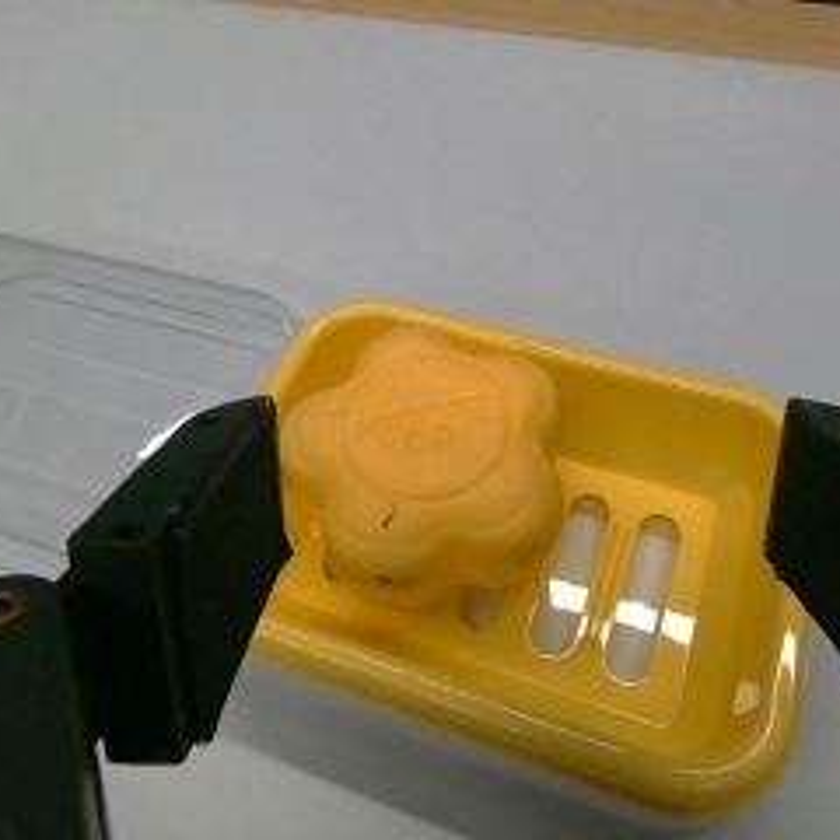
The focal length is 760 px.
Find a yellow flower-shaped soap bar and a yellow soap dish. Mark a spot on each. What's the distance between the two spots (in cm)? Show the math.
Yellow flower-shaped soap bar: pixel (414, 446), depth ≈ 15.8 cm
Yellow soap dish: pixel (617, 670), depth ≈ 16.9 cm
Gap in the image plane ≈ 6.7 cm
Depth gap = 16.9 - 15.8 = 1.1 cm
Straight-line distance = √(gap in the image plane² + depth gap²) = √(6.7² + 1.1²) = 6.8 cm
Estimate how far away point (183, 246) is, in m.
0.263
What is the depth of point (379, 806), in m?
0.162
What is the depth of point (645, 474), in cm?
19.1
